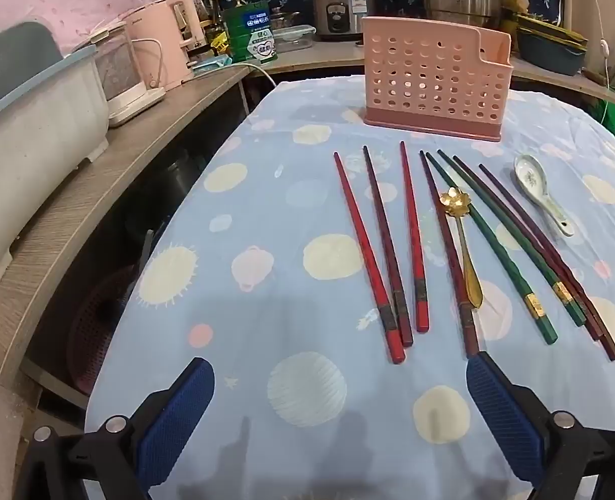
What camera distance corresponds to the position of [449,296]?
0.19 metres

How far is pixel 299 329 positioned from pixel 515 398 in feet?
0.47

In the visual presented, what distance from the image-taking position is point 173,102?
0.51m

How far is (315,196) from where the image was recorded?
0.29m

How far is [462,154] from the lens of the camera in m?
0.30

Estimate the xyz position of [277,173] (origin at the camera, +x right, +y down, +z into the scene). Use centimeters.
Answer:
(-3.3, -8.1, 32.3)

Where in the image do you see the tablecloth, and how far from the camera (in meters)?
(247, 181), 0.323 meters

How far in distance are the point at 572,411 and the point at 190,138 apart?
784 millimetres

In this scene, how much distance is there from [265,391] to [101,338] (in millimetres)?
573

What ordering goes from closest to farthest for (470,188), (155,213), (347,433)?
(347,433), (470,188), (155,213)

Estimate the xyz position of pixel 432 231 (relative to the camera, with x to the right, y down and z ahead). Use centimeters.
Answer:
(10.1, -1.6, 23.6)

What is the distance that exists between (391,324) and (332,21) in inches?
37.84

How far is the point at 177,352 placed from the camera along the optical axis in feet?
0.65

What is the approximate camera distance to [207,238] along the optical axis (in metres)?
0.27

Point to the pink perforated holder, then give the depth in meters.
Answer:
(433, 78), 0.301 meters

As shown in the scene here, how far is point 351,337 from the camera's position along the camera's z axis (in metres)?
0.19

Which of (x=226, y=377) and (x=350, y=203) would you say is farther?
(x=350, y=203)

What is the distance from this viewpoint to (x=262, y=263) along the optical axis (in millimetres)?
240

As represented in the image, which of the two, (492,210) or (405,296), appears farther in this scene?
(492,210)
